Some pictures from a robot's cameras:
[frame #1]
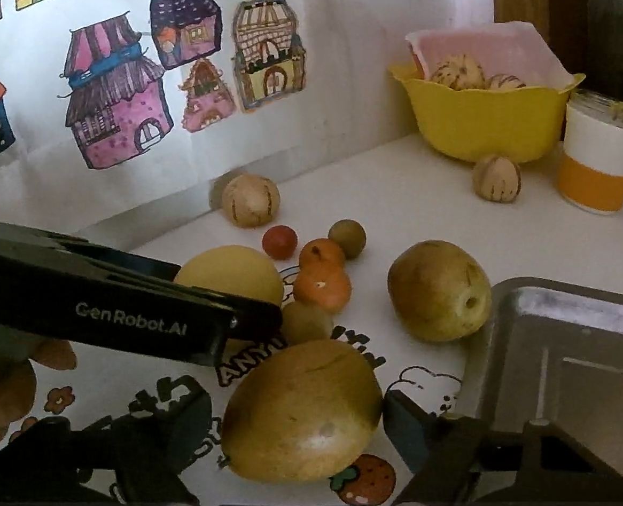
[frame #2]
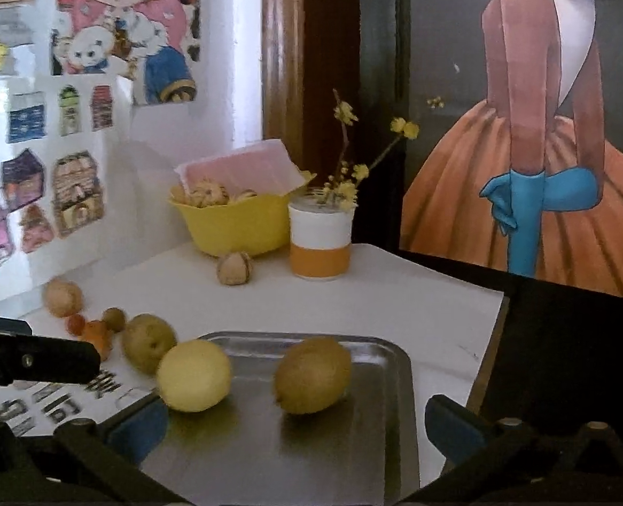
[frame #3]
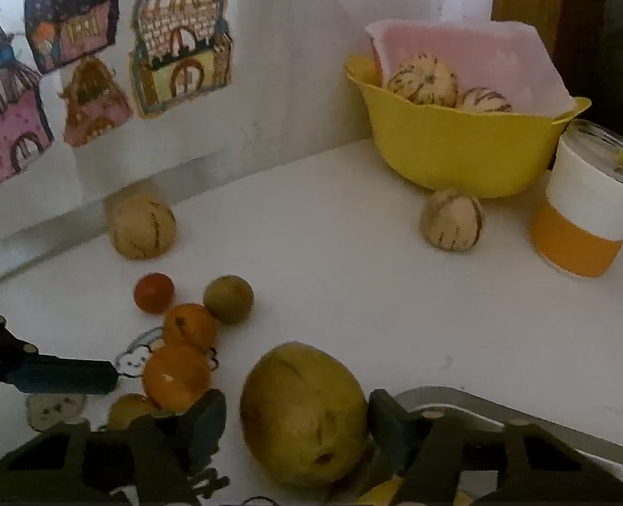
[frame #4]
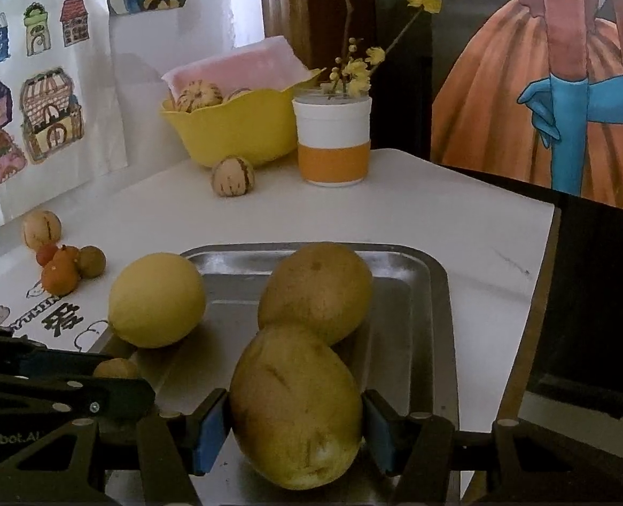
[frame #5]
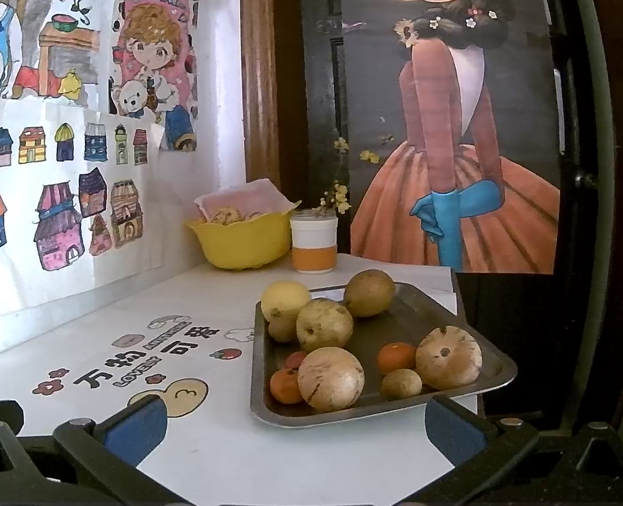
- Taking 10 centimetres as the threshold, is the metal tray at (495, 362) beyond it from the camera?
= yes
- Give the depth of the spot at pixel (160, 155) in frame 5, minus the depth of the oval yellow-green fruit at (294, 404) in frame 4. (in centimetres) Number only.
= 54.6
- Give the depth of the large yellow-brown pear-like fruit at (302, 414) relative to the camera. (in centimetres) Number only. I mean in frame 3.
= 12.5
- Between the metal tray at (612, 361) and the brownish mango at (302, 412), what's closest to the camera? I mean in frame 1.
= brownish mango
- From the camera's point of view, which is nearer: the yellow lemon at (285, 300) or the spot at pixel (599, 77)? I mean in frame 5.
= yellow lemon at (285, 300)
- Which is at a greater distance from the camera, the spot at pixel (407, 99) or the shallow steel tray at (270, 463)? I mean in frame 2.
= spot at pixel (407, 99)
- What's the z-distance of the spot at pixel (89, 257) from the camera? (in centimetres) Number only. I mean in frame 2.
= 48.1
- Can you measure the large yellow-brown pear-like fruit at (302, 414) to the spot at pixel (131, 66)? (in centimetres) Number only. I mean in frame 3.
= 23.6
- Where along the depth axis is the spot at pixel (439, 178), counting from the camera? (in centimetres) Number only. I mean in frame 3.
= 30.9
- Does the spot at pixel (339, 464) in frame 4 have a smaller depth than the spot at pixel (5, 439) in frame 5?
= no
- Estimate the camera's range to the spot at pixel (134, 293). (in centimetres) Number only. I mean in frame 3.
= 21.7
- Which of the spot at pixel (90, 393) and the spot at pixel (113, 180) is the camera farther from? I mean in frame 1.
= spot at pixel (113, 180)
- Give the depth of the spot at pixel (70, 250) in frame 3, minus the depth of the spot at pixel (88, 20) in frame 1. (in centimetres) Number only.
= 5.7
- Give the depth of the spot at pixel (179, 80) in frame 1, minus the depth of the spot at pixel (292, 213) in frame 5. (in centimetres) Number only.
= -44.4
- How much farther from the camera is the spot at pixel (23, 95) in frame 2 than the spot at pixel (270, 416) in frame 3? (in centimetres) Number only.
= 22.2
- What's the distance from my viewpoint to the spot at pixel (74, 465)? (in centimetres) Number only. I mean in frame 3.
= 5.9
